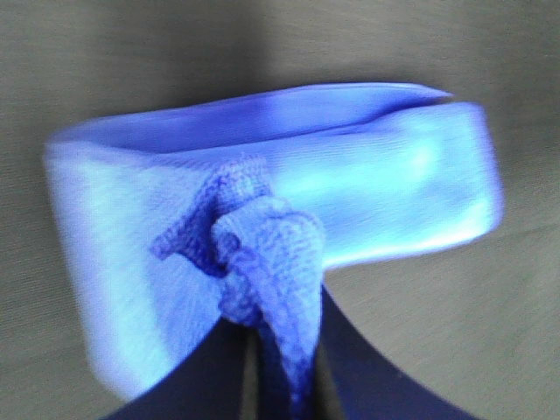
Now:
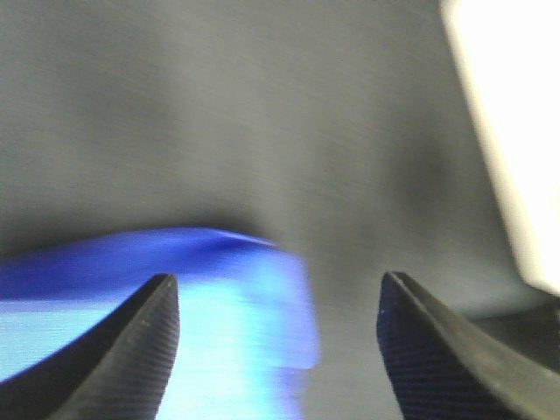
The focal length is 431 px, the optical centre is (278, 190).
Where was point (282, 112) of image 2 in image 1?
out of view
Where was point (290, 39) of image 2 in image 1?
out of view
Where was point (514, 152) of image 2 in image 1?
out of view
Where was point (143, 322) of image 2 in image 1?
on the gripper
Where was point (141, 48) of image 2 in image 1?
out of view
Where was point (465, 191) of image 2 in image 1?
out of view
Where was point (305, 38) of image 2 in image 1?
out of view
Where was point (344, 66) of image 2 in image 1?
out of view
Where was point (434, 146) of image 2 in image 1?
out of view
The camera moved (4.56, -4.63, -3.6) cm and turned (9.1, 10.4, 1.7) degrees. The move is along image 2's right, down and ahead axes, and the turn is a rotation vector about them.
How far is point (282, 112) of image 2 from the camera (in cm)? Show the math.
In image 1: out of view, so can't triangulate
Depth: about 30.2 cm
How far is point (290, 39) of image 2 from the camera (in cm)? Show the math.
In image 1: out of view, so can't triangulate
Depth: about 30.4 cm
